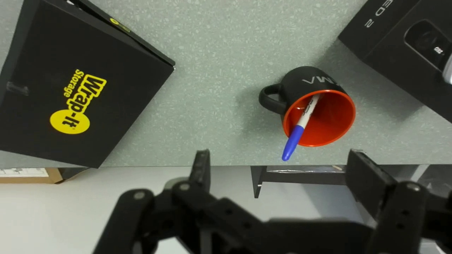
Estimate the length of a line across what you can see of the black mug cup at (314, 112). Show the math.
Real size ≈ 11.2 cm
Edge pixels: (284, 75), (337, 139)
Size in pixels = √((337 − 284)² + (139 − 75)²) = 83 px
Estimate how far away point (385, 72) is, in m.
0.294
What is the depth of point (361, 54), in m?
0.290
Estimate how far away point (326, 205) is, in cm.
88.9
